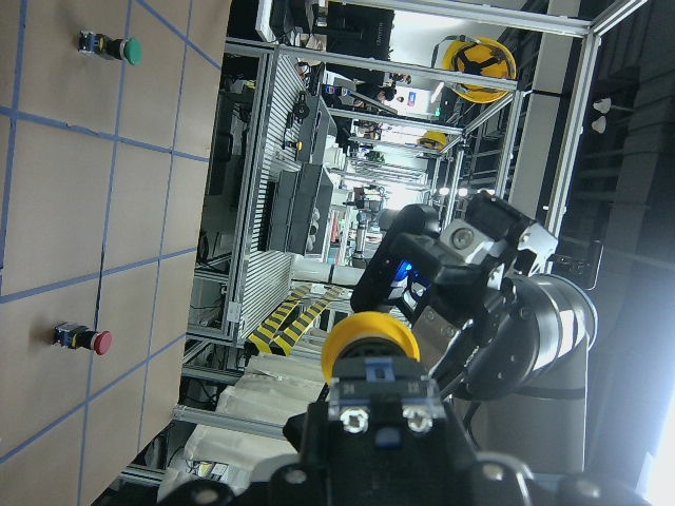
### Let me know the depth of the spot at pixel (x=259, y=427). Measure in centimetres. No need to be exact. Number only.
145

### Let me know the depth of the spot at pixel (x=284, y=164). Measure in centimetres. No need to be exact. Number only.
229

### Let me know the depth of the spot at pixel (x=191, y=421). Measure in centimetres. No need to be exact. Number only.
140

